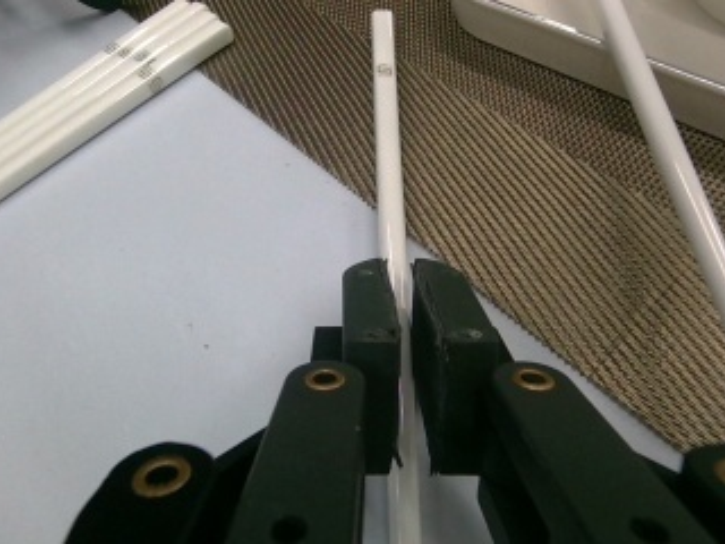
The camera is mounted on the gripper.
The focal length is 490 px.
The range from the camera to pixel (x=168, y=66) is 16 centimeters.
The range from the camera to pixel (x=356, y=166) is 14 centimeters.
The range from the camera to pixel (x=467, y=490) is 8 centimeters.
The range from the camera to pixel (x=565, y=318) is 11 centimeters.
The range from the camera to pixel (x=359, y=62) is 16 centimeters.
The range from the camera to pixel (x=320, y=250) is 13 centimeters.
